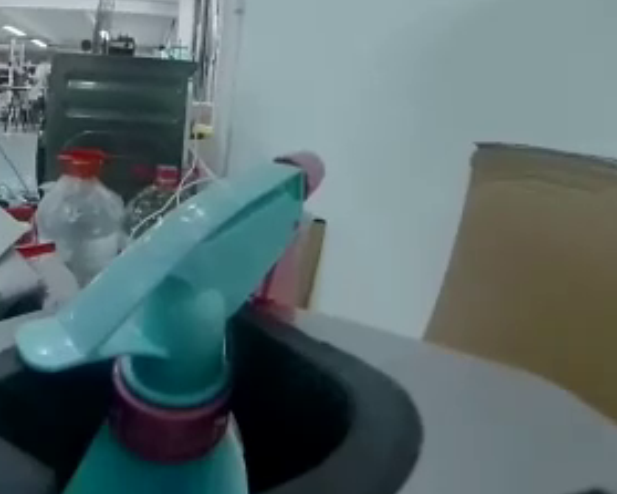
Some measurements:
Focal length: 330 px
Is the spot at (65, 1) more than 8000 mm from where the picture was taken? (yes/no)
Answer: No.
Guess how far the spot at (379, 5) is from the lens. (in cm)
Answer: Approx. 57.2 cm.
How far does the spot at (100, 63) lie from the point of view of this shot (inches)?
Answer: Approx. 31.5 in.
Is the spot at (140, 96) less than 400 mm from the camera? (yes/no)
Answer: No.
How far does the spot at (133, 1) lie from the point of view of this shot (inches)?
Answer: Approx. 171.6 in.
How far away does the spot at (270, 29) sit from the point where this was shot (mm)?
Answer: Approx. 1050 mm.
